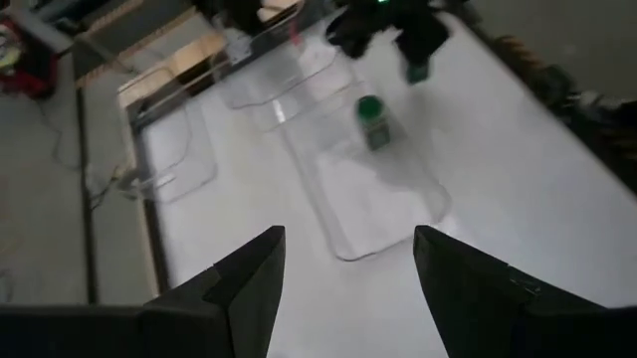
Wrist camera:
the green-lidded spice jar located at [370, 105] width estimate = 4.5 cm.
